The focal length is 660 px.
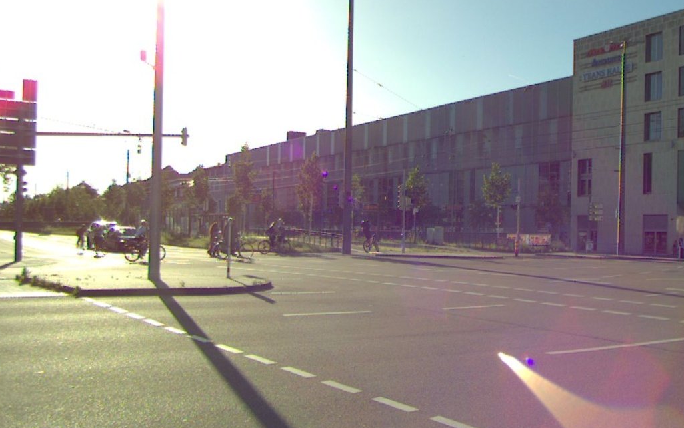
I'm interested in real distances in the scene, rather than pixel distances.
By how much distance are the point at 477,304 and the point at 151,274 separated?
666cm

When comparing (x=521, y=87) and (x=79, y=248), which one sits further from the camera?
(x=521, y=87)

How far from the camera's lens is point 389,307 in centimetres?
1066

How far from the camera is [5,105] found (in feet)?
93.8

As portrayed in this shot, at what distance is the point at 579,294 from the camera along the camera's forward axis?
13.0 meters

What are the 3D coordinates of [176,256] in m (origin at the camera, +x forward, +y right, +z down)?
(25.91, -6.41, 1.58)

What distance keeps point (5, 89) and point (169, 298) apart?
21.8 meters

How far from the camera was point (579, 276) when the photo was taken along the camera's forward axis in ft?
57.1

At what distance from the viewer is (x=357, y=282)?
14679mm

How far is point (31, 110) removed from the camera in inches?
1143

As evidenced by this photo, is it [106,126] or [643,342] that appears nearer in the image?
[643,342]

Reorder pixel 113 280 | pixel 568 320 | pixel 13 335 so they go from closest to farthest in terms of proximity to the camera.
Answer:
pixel 13 335, pixel 568 320, pixel 113 280

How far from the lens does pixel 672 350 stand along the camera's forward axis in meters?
7.53

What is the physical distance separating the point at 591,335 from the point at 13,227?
85.9 feet

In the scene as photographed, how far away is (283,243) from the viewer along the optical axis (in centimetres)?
3588

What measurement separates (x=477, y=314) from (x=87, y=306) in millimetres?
5835

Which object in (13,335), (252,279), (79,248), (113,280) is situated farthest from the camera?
(79,248)

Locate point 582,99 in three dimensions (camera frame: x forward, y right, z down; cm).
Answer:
(6536, 2434, -1107)

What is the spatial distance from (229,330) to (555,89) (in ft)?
218

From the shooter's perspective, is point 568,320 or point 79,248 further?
point 79,248

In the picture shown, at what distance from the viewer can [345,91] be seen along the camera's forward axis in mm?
35178

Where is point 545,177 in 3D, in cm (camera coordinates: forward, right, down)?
(6445, 2024, -346)

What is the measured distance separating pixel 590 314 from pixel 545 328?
1.89m
